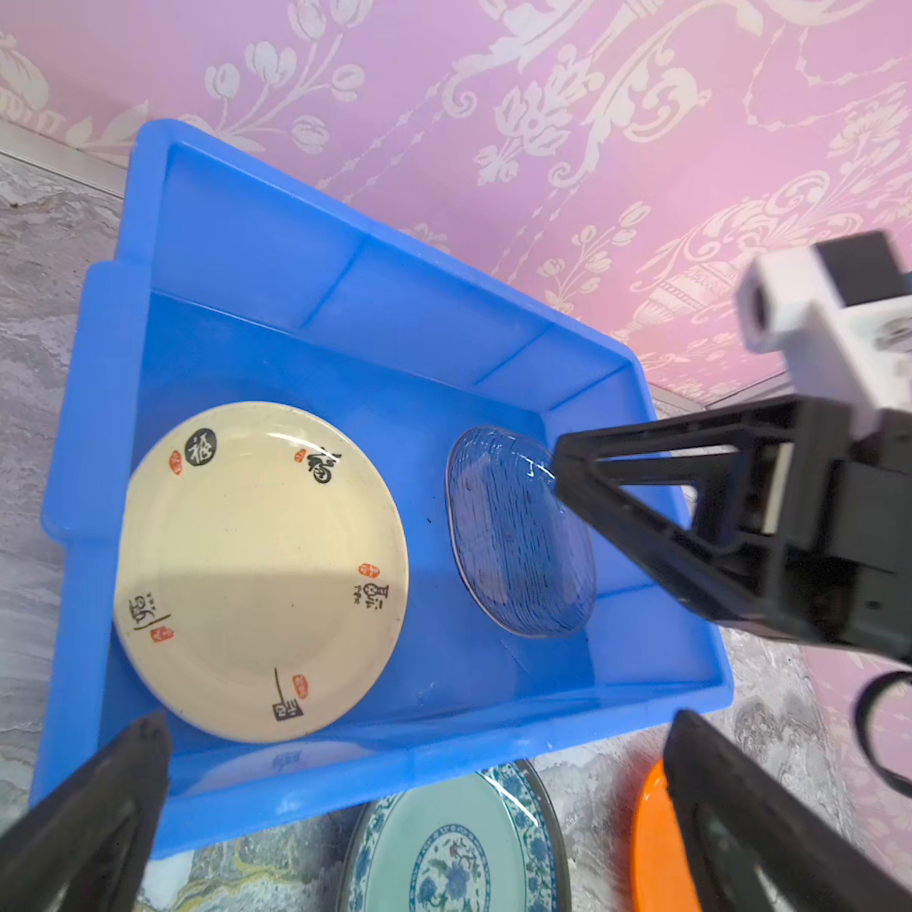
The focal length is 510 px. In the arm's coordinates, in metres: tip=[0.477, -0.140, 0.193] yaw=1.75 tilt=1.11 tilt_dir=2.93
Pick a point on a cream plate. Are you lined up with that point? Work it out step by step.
Cream plate: pixel (261, 568)
Where the gripper would land if lowered straight down: (169, 746)
Gap right in the picture ≈ 0.023 m
Gap up in the picture ≈ 0.073 m
Picture right, in the arm's axes = (cos(yaw), sin(yaw)) = (cos(1.75), sin(1.75)) = (-0.178, 0.984)
Picture up, in the arm's axes = (-sin(yaw), cos(yaw)) = (-0.984, -0.178)
Move = gap right × picture right + gap up × picture up = 0.023 × (-0.178, 0.984) + 0.073 × (-0.984, -0.178) = (-0.076, 0.010) m
Target = tip + move = (0.477, -0.140) + (-0.076, 0.010) = (0.401, -0.130) m
Length of the move = √((-0.076)² + 0.010²) = 0.077 m
Lined up (within 0.02 m)? 0.077 ≥ 0.02, so no
